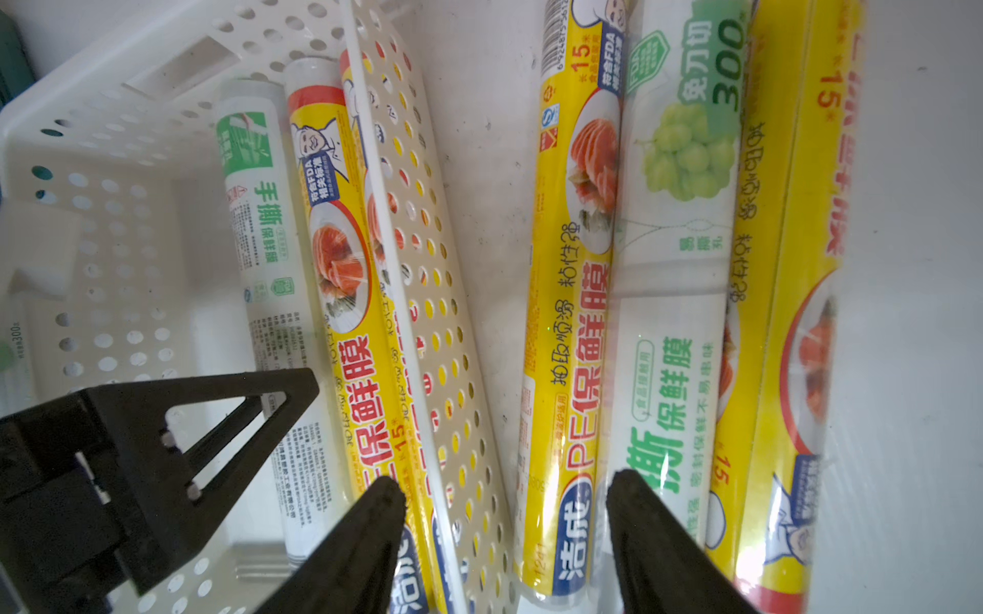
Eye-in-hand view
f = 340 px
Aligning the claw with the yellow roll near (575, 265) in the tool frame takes 3.5cm right and 3.2cm up.
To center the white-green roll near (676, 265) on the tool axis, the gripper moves 7.1cm right and 3.9cm up.
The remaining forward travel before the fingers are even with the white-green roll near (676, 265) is 6.7cm.
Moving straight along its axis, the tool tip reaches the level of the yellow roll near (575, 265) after 8.5cm.
